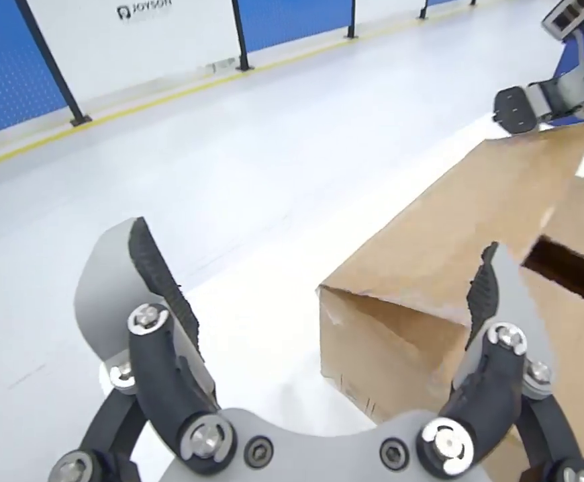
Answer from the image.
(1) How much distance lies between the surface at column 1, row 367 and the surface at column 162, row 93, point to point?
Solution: 227.4 centimetres
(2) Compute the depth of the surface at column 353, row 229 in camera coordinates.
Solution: 50.6 centimetres
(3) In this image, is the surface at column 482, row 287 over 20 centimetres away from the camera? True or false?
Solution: false
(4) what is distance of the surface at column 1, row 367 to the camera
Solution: 111.0 centimetres
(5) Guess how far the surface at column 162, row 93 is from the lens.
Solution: 268.0 centimetres
